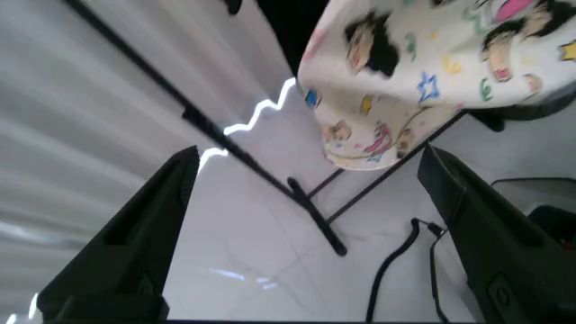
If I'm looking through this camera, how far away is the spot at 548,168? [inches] 36.1 inches.
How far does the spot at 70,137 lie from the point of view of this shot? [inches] 39.2 inches.
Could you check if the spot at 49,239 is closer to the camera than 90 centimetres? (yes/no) No.
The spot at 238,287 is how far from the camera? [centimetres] 114.0 centimetres.
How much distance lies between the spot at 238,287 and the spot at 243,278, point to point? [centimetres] 3.7 centimetres.
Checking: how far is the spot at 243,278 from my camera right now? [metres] 1.149 metres.
